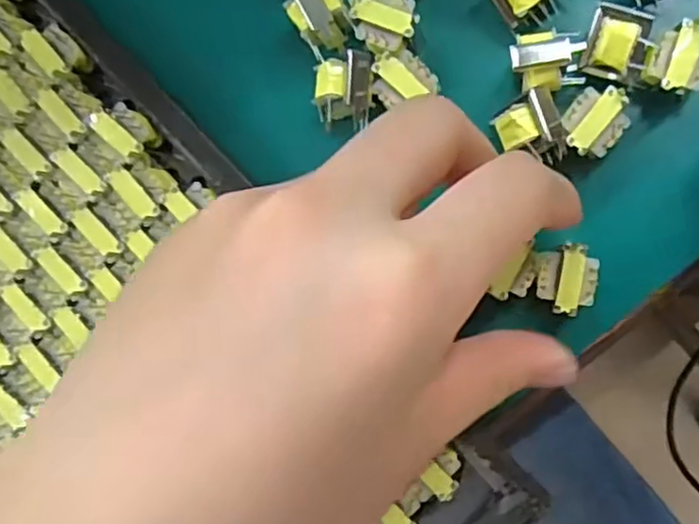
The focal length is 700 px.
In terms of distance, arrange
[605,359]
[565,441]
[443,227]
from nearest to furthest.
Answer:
[443,227], [565,441], [605,359]

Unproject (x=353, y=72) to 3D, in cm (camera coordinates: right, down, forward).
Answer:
(0.2, -5.5, 20.7)

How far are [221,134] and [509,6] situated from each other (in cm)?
9.6

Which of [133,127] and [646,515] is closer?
[133,127]

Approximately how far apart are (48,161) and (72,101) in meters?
0.020

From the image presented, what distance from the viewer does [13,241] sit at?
23.1cm

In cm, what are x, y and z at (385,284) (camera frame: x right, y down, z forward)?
(0.7, 0.4, 12.4)

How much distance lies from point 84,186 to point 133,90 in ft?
0.110

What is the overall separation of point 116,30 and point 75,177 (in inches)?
1.95

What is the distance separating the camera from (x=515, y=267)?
0.194 m

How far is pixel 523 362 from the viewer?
0.171 meters

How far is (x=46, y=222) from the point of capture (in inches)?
8.94

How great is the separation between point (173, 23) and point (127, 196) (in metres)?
0.060

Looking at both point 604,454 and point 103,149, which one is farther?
point 604,454

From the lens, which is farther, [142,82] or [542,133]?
[142,82]

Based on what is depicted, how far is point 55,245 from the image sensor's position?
22.7 centimetres

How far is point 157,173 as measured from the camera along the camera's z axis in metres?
0.225

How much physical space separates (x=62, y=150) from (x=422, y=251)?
0.145 meters

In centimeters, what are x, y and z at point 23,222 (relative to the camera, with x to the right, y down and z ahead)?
(-10.0, -1.2, 23.0)

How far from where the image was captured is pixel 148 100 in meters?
0.226

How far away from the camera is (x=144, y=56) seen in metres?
0.231

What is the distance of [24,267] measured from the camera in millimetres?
229

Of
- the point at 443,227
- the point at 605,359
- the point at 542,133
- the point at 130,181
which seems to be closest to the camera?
the point at 443,227
